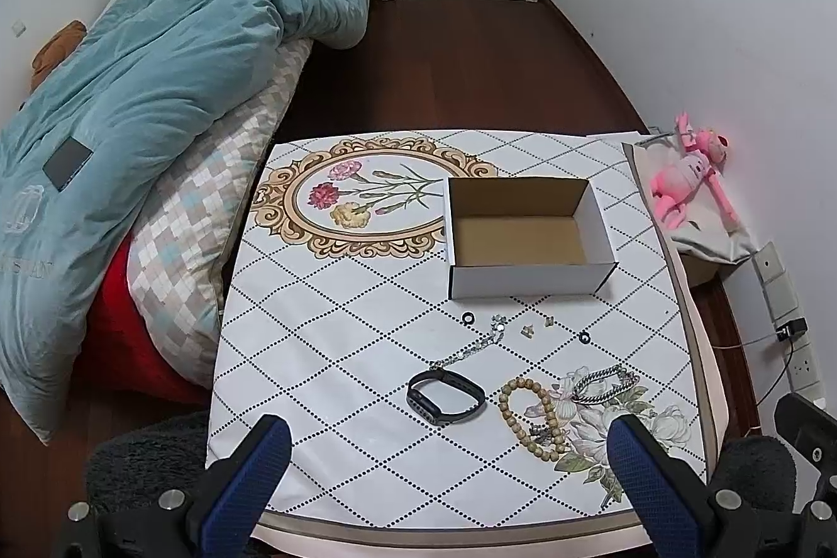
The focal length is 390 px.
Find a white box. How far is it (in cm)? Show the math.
Location: (532, 233)
Edges: (447, 238), (608, 233)
Span in pixels = sqrt((608 - 447)^2 + (238 - 233)^2) = 161 px
Actual span ≈ 19.2 cm
Depth = focal length * actual span / span in pixels = 390 * 19.2 / 161 = 46.5 cm
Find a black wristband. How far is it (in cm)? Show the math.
Location: (427, 409)
Edges: (413, 376), (470, 415)
Span in pixels = sqrt((470 - 413)^2 + (415 - 376)^2) = 69 px
Actual span ≈ 7.0 cm
Depth = focal length * actual span / span in pixels = 390 * 7.0 / 69 = 39.6 cm
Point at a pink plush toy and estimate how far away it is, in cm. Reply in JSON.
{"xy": [675, 182], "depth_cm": 82.1}
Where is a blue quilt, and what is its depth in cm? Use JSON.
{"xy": [183, 46], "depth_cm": 42.2}
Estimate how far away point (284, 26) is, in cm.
61.5
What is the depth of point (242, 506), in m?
0.076
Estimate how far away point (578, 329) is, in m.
0.424
